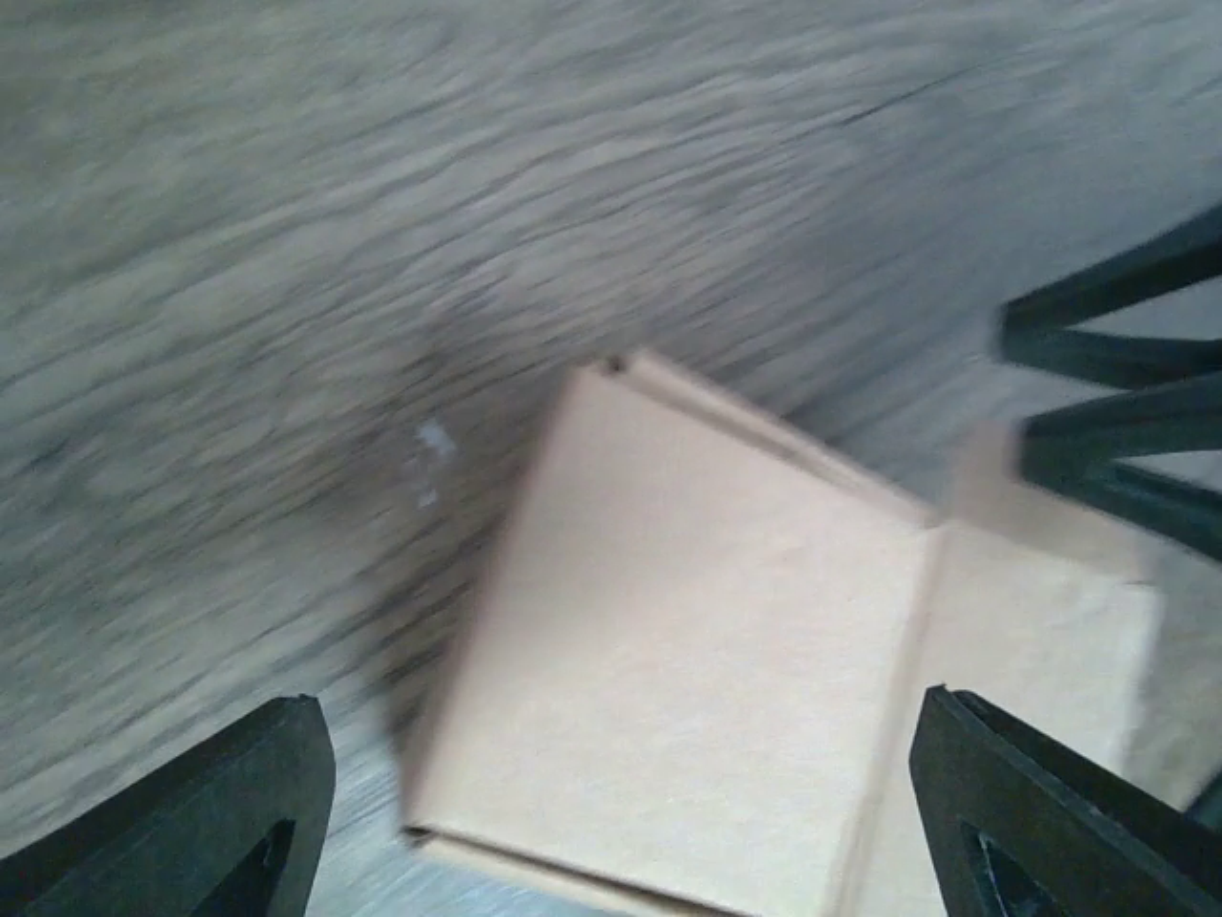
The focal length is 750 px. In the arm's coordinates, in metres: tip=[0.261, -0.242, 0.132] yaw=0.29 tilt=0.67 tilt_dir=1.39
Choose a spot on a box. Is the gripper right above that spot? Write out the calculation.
Box: at (715, 619)
Going straight down, the gripper lands at: (519, 677)
Error right in the image ≈ 0.045 m
Error up in the image ≈ 0.011 m
Image right, in the arm's axes = (cos(yaw), sin(yaw)) = (cos(0.29), sin(0.29)) = (0.958, 0.286)
Image up, in the arm's axes = (-sin(yaw), cos(yaw)) = (-0.286, 0.958)
Move = error right * image right + error up * image up = 0.045 * (0.958, 0.286) + 0.011 * (-0.286, 0.958) = (0.040, 0.023) m
New position = tip + move = (0.261, -0.242) + (0.040, 0.023) = (0.301, -0.219) m
Distance to move = sqrt(0.040^2 + 0.023^2) = 0.046 m
Lined up (within 0.02 m)? 0.046 >= 0.02, so no
